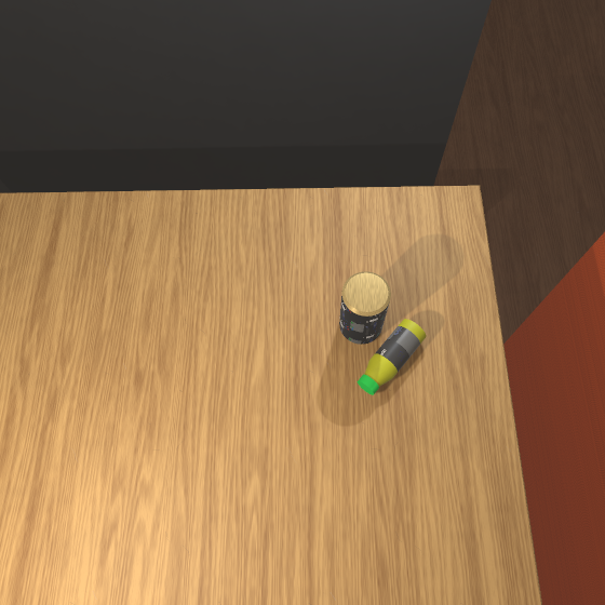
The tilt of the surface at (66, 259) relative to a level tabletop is 0 degrees.
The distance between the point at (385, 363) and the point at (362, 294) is 11.3 centimeters.
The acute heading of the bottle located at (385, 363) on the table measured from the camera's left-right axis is 50 degrees.
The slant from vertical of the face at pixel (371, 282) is 90 degrees.
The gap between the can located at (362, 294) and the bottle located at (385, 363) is 1.5 centimeters.
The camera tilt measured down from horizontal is 66 degrees.
